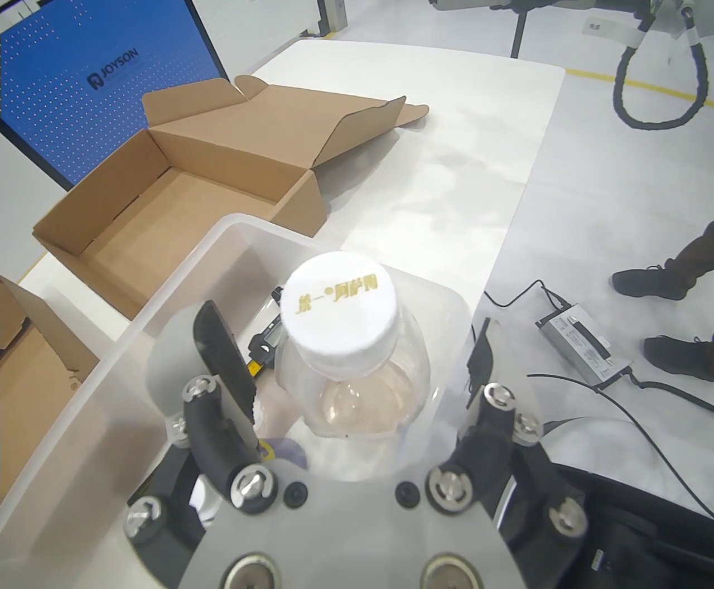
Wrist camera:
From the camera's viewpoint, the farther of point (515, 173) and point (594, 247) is point (594, 247).
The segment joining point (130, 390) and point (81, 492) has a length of 8.2 cm.
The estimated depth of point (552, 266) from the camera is 102.3 cm.
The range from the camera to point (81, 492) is 17.3 cm.
